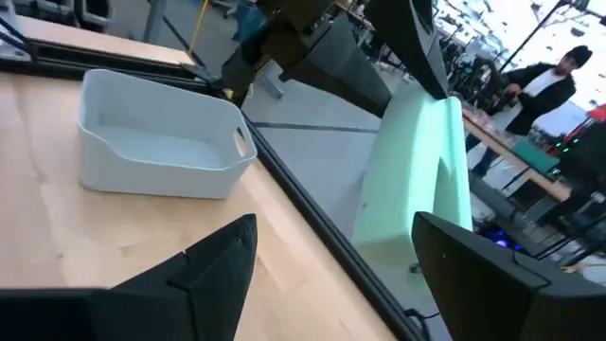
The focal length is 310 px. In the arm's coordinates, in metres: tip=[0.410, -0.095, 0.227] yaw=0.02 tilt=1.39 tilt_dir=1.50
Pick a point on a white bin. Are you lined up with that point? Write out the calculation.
White bin: at (161, 151)
Where the gripper would land if lowered vertically: below the picture
Offset right in the picture ~ -0.135 m
Offset up in the picture ~ 0.302 m
Picture right, in the arm's axes = (cos(yaw), sin(yaw)) = (cos(0.02), sin(0.02)) = (1.000, 0.020)
Picture up, in the arm's axes = (-sin(yaw), cos(yaw)) = (-0.020, 1.000)
Move = offset right * picture right + offset up * picture up = -0.135 * (1.000, 0.020) + 0.302 * (-0.020, 1.000) = (-0.141, 0.299) m
New position = tip + move = (0.410, -0.095) + (-0.141, 0.299) = (0.269, 0.204) m
Length of the move = sqrt((-0.141)**2 + 0.299**2) = 0.331 m
Lined up (within 0.02 m)? 0.331 >= 0.02, so no
